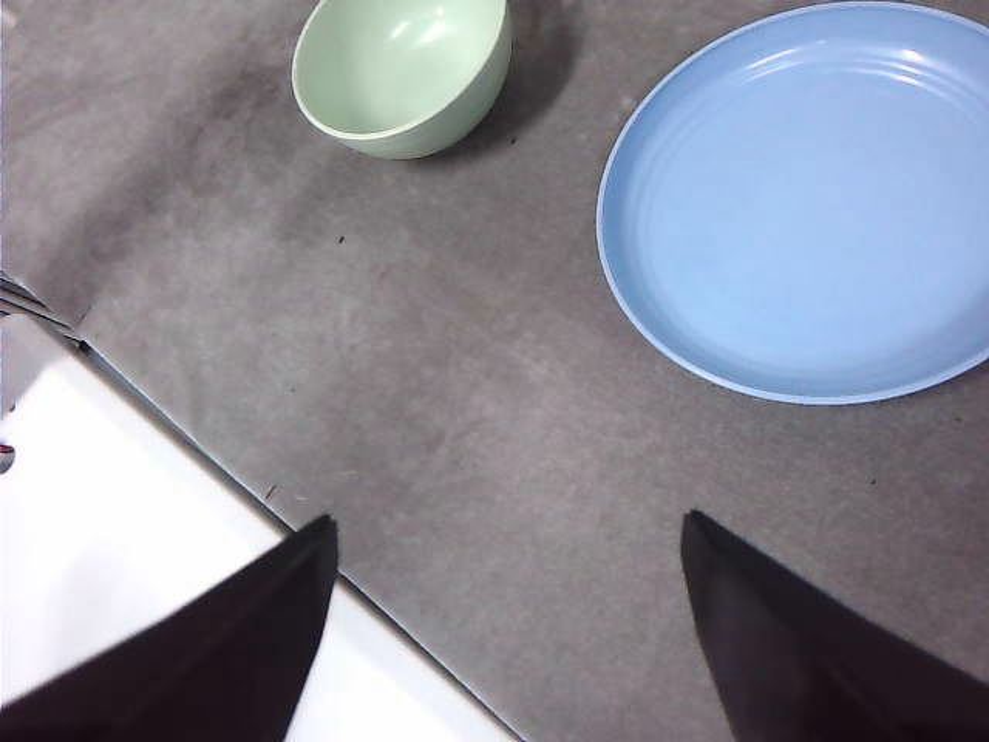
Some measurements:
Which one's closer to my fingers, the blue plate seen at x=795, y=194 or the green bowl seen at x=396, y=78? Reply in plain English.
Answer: Between the blue plate and the green bowl, the closer to the fingers is the blue plate.
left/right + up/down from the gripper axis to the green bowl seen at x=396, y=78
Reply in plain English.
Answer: To center the green bowl seen at x=396, y=78 on the tool axis, the gripper moves 72 mm left and 84 mm up.
